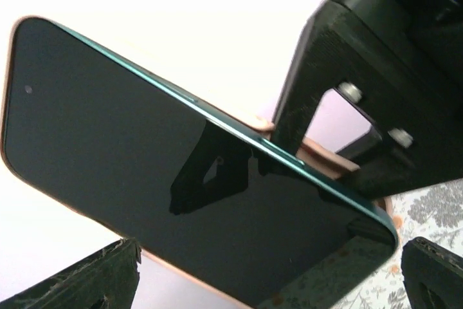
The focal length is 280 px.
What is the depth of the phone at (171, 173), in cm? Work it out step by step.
Actual size ≈ 14.6 cm
Edges: (7, 79), (360, 282)
Size in pixels = √((360 - 7)² + (282 - 79)²) = 407 px
Depth = focal length × actual size / size in pixels = 280 × 14.6 / 407 = 10.0 cm
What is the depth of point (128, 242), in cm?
8.9
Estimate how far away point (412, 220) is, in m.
0.485
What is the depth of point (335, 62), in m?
0.072
